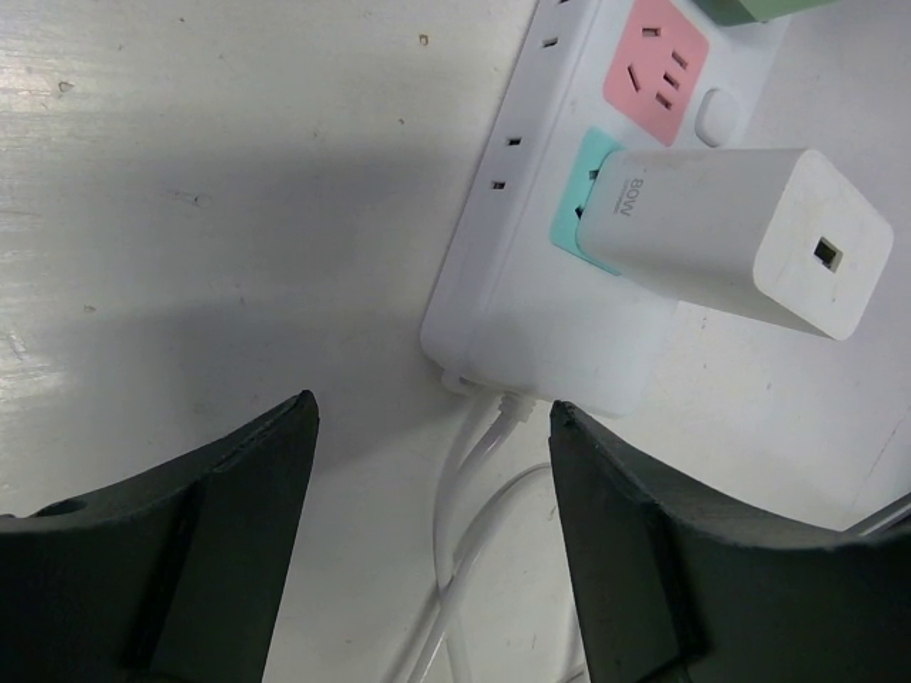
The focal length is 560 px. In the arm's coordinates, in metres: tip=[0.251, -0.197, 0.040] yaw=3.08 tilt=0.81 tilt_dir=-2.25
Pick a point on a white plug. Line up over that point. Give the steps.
White plug: pixel (755, 234)
Spot straight below the gripper: (384, 381)
Offset right in the picture ~ 0.048 m
Offset up in the picture ~ 0.049 m
Picture right, in the arm's axes = (cos(yaw), sin(yaw)) = (cos(3.08), sin(3.08)) = (-0.998, 0.062)
Picture up, in the arm's axes = (-sin(yaw), cos(yaw)) = (-0.062, -0.998)
Move = offset right * picture right + offset up * picture up = 0.048 * (-0.998, 0.062) + 0.049 * (-0.062, -0.998) = (-0.051, -0.046) m
New position = tip + move = (0.251, -0.197) + (-0.051, -0.046) = (0.200, -0.243) m
Length of the move = sqrt((-0.051)**2 + (-0.046)**2) = 0.069 m
Already lined up (within 0.02 m)? 0.069 >= 0.02, so no
